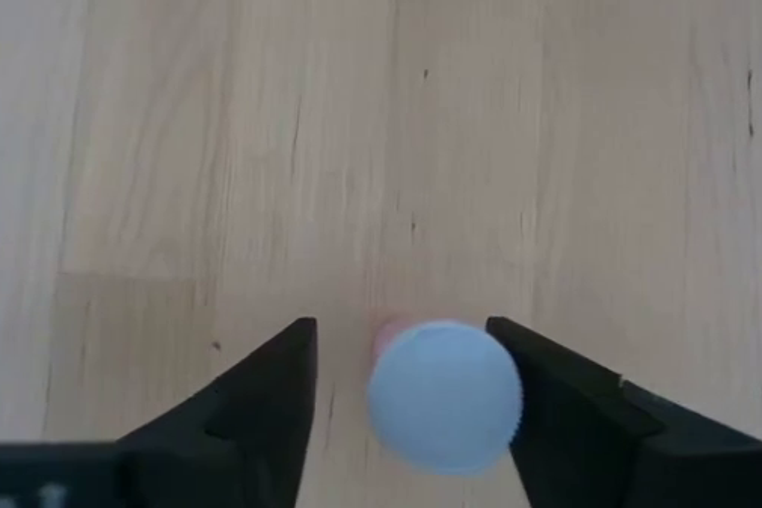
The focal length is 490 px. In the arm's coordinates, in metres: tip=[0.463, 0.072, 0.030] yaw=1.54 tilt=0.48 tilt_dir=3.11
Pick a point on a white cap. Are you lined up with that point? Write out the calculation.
White cap: pixel (444, 395)
Going straight down, the gripper lands at: (409, 344)
Gap right in the image ~ 0.003 m
Gap up in the image ~ -0.008 m
Image right, in the arm's axes = (cos(yaw), sin(yaw)) = (cos(1.54), sin(1.54)) = (0.031, 1.000)
Image up, in the arm's axes = (-sin(yaw), cos(yaw)) = (-1.000, 0.031)
Move = gap right * image right + gap up * image up = 0.003 * (0.031, 1.000) + (-0.008) * (-1.000, 0.031) = (0.008, 0.003) m
Goal = tip + move = (0.463, 0.072) + (0.008, 0.003) = (0.471, 0.075) m
Distance to move = sqrt(0.008**2 + 0.003**2) = 0.009 m
Lined up (within 0.02 m)? 0.009 < 0.02, so yes
